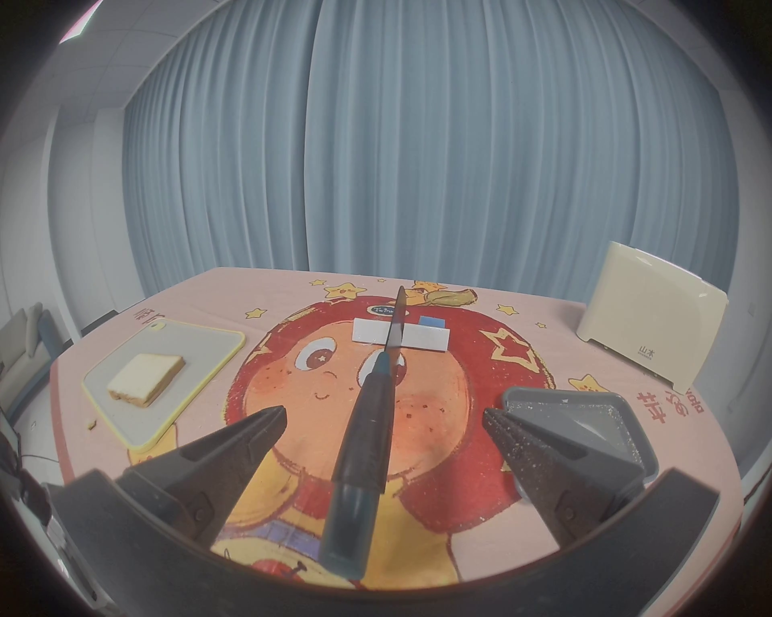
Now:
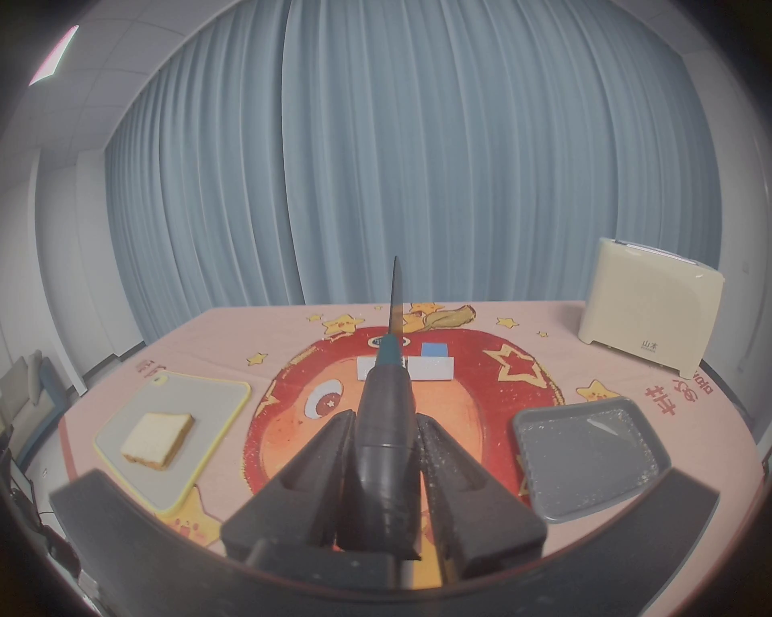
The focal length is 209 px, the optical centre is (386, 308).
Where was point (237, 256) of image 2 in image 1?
[247, 220]
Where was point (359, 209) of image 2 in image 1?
[375, 186]
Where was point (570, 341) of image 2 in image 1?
[568, 336]
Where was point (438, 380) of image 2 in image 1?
[432, 350]
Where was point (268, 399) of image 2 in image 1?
[261, 349]
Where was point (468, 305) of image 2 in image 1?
[471, 290]
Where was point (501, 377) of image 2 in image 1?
[494, 356]
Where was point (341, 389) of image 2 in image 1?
[334, 346]
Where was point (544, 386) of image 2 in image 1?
[537, 370]
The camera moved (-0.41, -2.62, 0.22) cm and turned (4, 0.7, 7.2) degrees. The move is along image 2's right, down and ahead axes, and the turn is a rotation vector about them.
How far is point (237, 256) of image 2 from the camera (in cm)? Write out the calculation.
Same point in image 1: (247, 220)
Lens distortion: too large to triangulate
Depth by eye ~ 105.6 cm
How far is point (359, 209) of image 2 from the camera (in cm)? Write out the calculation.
Same point in image 1: (375, 186)
Lens distortion: too large to triangulate
Depth by eye ~ 89.3 cm
